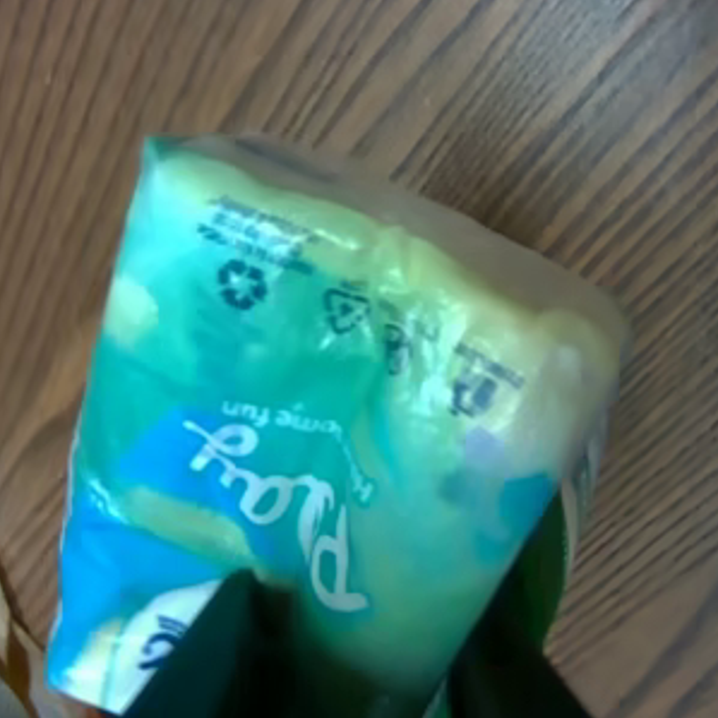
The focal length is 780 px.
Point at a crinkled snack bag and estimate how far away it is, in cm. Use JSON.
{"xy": [354, 366], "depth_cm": 7.3}
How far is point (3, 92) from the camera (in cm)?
21.4
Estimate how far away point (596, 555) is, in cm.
18.7
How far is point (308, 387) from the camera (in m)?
0.075
